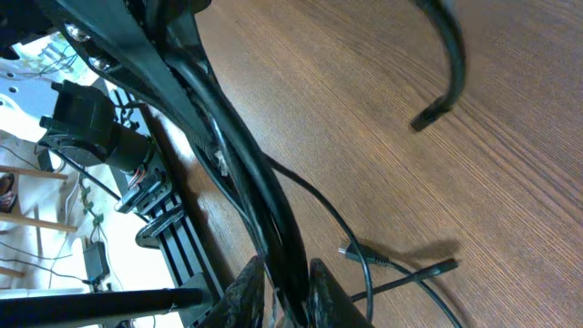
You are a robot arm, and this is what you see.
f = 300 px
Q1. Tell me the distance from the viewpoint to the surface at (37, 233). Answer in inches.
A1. ~72.0 inches

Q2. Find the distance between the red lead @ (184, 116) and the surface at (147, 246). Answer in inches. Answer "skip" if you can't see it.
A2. skip

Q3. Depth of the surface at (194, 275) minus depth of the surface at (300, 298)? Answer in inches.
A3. ~10.6 inches

